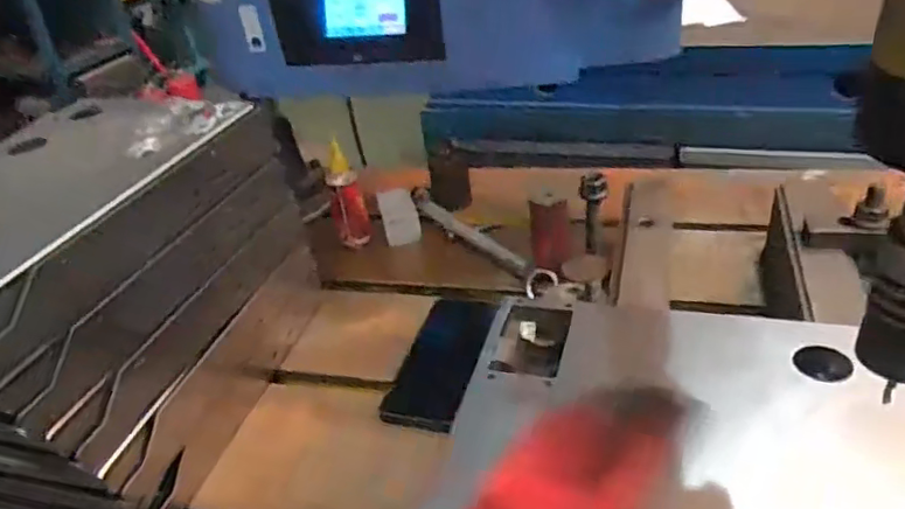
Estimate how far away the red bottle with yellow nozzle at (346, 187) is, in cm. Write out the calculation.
Opposite edges: (331, 141), (361, 247)
Real size across the view ≈ 13.2 cm
Apparent size = √((361 - 331)² + (247 - 141)²) = 110 px
Focal length ≈ 670 px
Distance = focal length · real size / apparent size = 670 · 13.2 / 110 = 80.4 cm
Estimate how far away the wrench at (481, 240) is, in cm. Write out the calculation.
Opposite edges: (411, 195), (553, 288)
Real size across the view ≈ 19.5 cm
Apparent size = √((553 - 411)² + (288 - 195)²) = 170 px
Distance = focal length · real size / apparent size = 670 · 19.5 / 170 = 76.9 cm
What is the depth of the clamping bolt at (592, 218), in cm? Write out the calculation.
Opposite edges: (593, 171), (593, 254)
Real size across the view ≈ 7.7 cm
Apparent size = 254 - 171 = 83 px
Distance = focal length · real size / apparent size = 670 · 7.7 / 83 = 62.2 cm
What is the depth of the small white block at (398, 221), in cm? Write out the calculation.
Opposite edges: (392, 188), (407, 245)
Real size across the view ≈ 7.3 cm
Apparent size = √((407 - 392)² + (245 - 188)²) = 59 px
Distance = focal length · real size / apparent size = 670 · 7.3 / 59 = 82.9 cm
